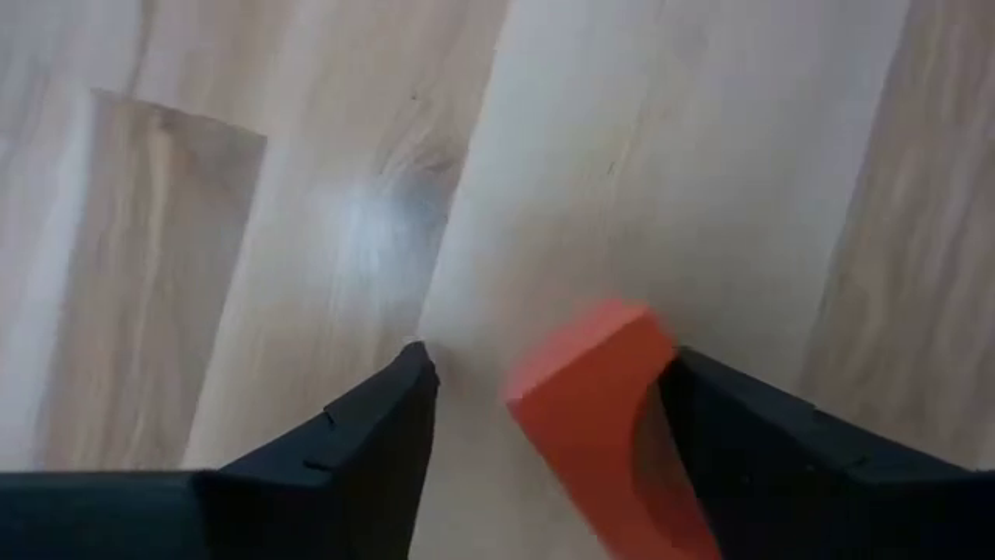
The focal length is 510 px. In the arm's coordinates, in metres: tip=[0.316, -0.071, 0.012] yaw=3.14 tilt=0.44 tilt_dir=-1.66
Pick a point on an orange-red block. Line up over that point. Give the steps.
Orange-red block: at (591, 413)
Where the gripper would land: (548, 373)
Gap right in the picture ≈ 0.006 m
Gap up in the picture ≈ -0.006 m
Picture right, in the arm's axes = (cos(yaw), sin(yaw)) = (cos(3.14), sin(3.14)) = (-1.000, 0.002)
Picture up, in the arm's axes = (-sin(yaw), cos(yaw)) = (-0.002, -1.000)
Move = gap right × picture right + gap up × picture up = 0.006 × (-1.000, 0.002) + (-0.006) × (-0.002, -1.000) = (-0.006, 0.006) m
Goal = tip + move = (0.316, -0.071) + (-0.006, 0.006) = (0.310, -0.065) m
Length of the move = √((-0.006)² + 0.006²) = 0.008 m
Lined up to begin with (within 0.02 m)? 0.008 < 0.02, so yes
